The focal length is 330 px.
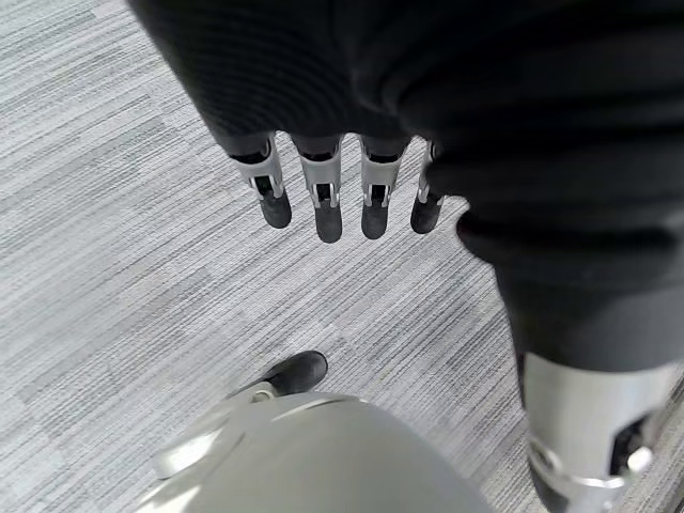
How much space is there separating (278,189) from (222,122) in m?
0.063

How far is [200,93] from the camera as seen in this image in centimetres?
8.2

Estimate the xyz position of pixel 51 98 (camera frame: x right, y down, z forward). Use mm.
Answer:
(-537, -320, 600)

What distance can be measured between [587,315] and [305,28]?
0.244 feet

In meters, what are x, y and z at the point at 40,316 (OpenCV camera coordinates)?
(-0.487, 0.065, 0.526)

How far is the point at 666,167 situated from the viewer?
47 mm

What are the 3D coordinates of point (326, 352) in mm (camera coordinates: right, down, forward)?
(-38, 128, 558)

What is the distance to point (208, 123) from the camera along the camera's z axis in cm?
9.4

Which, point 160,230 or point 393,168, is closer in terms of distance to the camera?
point 393,168

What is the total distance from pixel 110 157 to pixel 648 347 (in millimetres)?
748

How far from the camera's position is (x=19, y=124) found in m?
0.586

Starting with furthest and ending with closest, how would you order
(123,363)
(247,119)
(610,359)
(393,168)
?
(123,363), (393,168), (247,119), (610,359)

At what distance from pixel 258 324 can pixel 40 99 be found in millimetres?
569

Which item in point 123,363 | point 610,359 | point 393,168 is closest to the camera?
point 610,359

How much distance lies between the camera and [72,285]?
544 mm

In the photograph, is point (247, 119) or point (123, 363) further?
point (123, 363)

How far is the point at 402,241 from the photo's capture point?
614 millimetres

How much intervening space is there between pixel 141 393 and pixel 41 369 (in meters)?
0.153

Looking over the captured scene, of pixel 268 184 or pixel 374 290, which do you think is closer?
pixel 268 184

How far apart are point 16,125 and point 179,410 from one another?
1.902 feet

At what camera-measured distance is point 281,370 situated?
20.69 inches

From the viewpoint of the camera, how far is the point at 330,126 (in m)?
0.087

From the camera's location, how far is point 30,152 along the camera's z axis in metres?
0.580
